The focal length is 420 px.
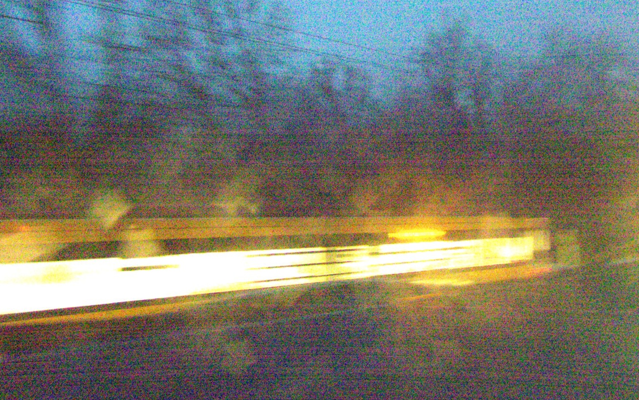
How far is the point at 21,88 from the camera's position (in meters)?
16.9

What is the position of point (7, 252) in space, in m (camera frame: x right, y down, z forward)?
(-6.74, 1.09, 8.84)

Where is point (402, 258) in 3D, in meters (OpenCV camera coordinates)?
(2.43, 1.65, 12.47)

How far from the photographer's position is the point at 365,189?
3171cm

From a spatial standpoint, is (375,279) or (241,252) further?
(241,252)

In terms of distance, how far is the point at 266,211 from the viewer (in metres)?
15.0

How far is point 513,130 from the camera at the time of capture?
39.8m

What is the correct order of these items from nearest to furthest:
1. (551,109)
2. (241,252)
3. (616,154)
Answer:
(241,252) → (616,154) → (551,109)

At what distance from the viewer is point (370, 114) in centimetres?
3315

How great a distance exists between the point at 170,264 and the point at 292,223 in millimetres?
3706

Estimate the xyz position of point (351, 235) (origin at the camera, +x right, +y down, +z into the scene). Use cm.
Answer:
(104, 113, 1402)

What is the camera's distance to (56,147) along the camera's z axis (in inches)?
693

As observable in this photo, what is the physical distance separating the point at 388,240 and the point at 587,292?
8094 millimetres

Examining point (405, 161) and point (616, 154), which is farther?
point (405, 161)

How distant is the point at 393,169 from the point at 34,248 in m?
27.5

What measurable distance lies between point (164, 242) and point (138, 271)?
9.00ft

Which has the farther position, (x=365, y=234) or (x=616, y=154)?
(x=616, y=154)

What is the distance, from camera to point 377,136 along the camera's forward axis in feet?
103

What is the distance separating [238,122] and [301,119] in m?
6.16

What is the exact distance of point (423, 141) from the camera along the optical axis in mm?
34867

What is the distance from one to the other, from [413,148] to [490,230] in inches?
615

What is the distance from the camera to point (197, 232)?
1112cm

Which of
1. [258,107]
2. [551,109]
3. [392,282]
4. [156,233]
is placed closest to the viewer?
[392,282]
